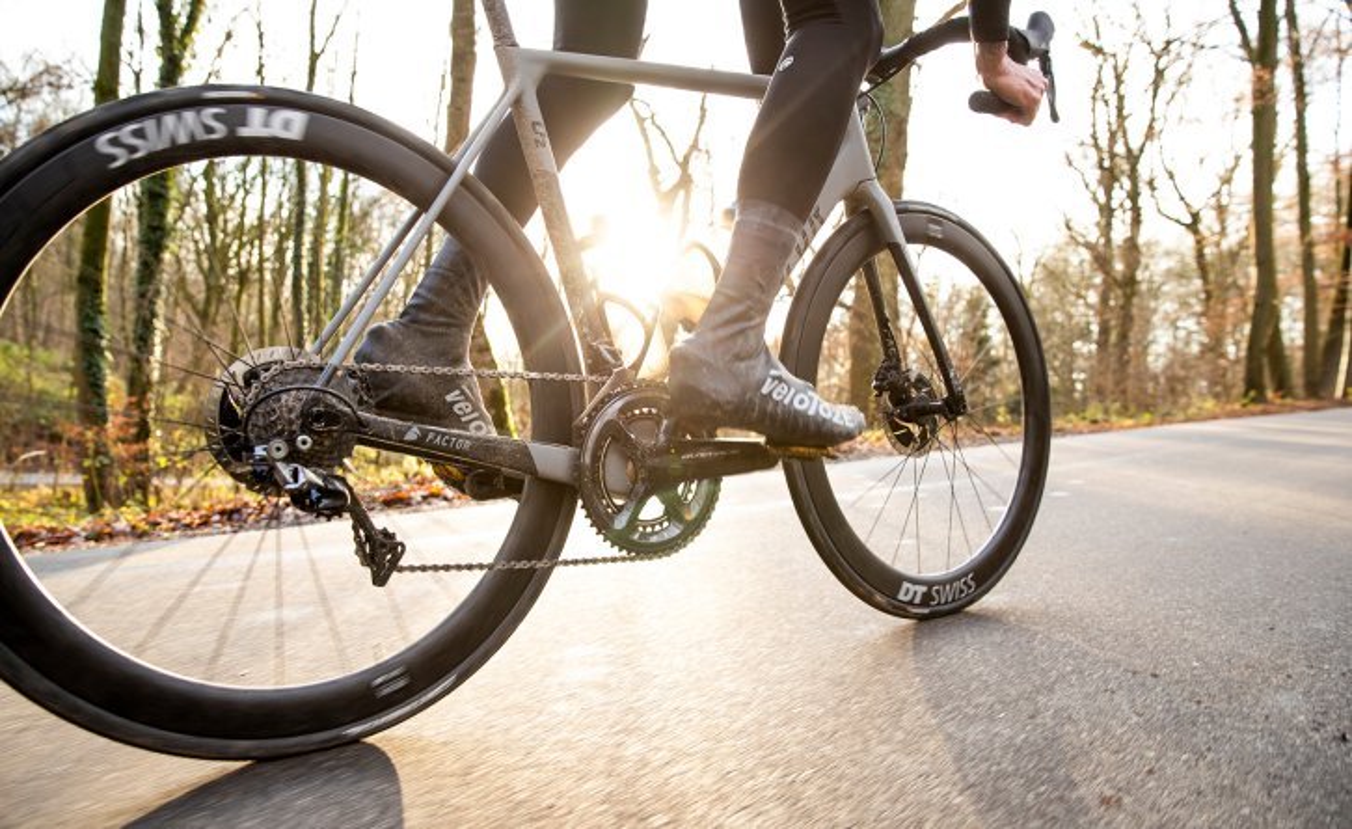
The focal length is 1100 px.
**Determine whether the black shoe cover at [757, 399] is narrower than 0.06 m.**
no

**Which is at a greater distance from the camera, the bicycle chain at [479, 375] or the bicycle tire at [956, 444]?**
Of the bicycle chain at [479, 375] and the bicycle tire at [956, 444], the more remote from the camera is the bicycle tire.

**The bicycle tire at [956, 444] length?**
The true length of the bicycle tire at [956, 444], not its pixel size, is 0.67 m.

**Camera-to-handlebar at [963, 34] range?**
The camera sees the handlebar at [963, 34] at a depth of 1.54 m.

